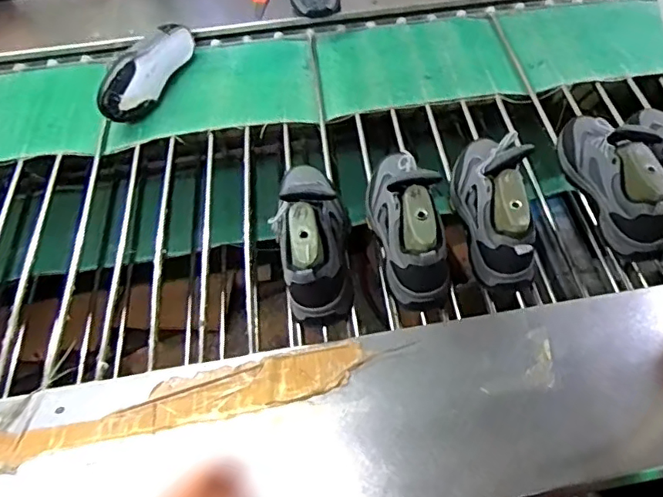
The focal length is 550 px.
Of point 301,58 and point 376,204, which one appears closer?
point 376,204

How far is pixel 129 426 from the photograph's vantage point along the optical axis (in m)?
0.70

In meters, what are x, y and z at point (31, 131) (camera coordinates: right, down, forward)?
(-0.543, -0.214, 1.090)

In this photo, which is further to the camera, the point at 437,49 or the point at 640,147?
the point at 437,49

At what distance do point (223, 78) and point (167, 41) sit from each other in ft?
0.39

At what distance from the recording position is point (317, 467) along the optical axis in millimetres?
655

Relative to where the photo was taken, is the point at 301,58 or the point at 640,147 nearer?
the point at 640,147

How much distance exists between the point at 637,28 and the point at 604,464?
935mm

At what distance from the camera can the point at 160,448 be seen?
68.4 centimetres

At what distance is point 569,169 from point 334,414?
1.832ft

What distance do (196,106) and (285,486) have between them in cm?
74.7

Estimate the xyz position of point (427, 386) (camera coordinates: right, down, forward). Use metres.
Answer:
(0.122, 0.174, 0.685)

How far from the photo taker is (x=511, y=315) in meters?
0.73

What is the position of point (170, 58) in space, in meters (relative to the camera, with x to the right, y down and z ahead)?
(-0.308, -0.370, 1.131)

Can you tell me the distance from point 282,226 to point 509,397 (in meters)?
0.38

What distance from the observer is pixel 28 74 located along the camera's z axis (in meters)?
1.17

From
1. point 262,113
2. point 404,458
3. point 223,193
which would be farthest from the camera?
point 223,193

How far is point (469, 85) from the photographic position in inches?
42.72

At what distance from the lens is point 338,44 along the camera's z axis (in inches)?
48.08

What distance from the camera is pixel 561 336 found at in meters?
0.70

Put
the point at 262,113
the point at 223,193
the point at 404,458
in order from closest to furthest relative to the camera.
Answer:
the point at 404,458 < the point at 262,113 < the point at 223,193

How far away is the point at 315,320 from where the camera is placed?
0.81 meters

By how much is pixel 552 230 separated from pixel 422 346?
2.220ft
